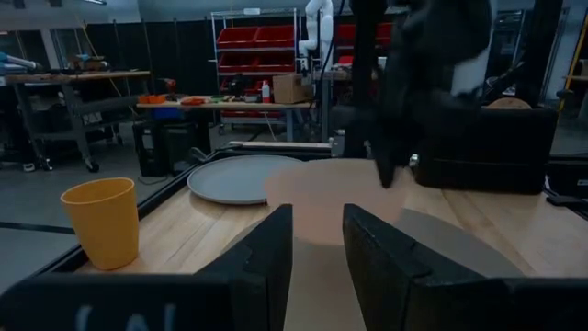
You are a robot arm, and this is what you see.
1. Horizontal alignment with the orange cup at (98, 201) requires moving which way, left or right?
left
